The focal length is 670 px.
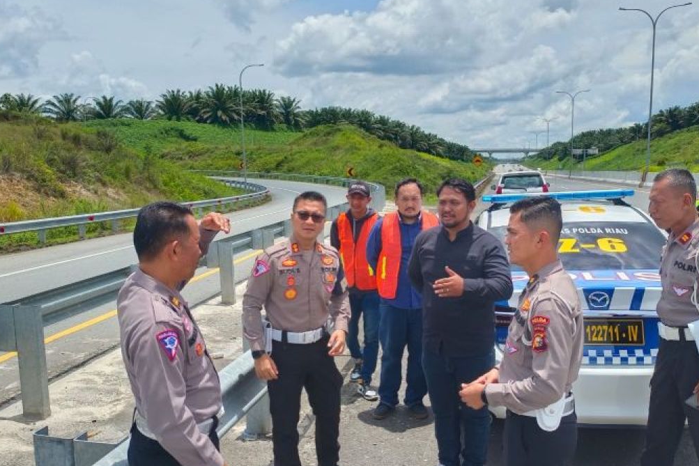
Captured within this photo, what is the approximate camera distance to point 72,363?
6.63 meters

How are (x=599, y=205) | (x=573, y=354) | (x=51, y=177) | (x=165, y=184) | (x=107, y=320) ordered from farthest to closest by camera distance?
(x=165, y=184)
(x=51, y=177)
(x=107, y=320)
(x=599, y=205)
(x=573, y=354)

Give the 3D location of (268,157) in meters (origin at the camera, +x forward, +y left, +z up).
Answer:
(74.87, 9.01, 8.40)

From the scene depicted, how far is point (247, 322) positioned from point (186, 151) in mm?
77017

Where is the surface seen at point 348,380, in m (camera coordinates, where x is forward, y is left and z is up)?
(6.24, 0.01, -1.38)

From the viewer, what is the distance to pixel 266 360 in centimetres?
371

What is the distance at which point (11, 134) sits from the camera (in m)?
29.7

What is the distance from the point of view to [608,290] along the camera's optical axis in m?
4.06

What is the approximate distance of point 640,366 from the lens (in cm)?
398

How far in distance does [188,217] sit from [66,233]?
19211 mm

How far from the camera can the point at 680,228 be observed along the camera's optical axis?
3505 mm

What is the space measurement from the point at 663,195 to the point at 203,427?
259cm

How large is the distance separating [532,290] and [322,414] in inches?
68.4

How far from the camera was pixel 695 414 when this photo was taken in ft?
10.8

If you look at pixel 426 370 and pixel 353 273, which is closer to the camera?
pixel 426 370

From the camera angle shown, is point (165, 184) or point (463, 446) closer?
point (463, 446)

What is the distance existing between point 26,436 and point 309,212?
9.01ft

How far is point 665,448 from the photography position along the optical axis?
3.55 meters

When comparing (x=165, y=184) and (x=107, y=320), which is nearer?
(x=107, y=320)

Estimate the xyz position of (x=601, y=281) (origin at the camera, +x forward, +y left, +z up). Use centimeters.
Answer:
(422, -160, -31)

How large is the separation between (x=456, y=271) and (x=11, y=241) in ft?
53.0

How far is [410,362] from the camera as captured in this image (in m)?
5.37

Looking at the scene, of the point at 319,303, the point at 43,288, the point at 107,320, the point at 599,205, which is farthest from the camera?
the point at 43,288
